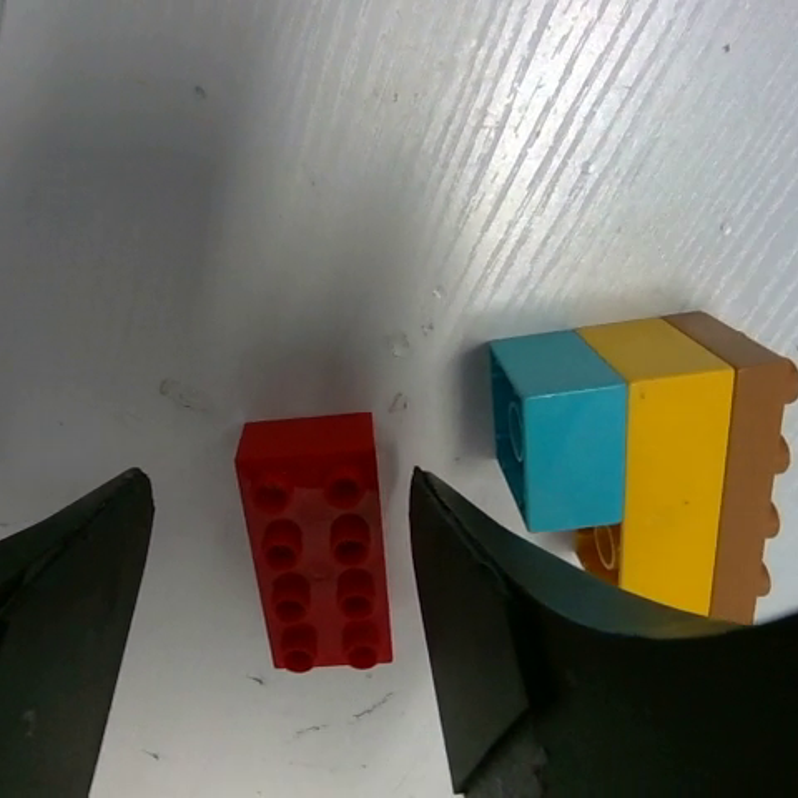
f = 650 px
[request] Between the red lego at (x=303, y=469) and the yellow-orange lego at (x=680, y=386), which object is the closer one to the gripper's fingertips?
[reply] the red lego
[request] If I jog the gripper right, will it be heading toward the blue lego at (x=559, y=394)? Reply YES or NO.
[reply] YES
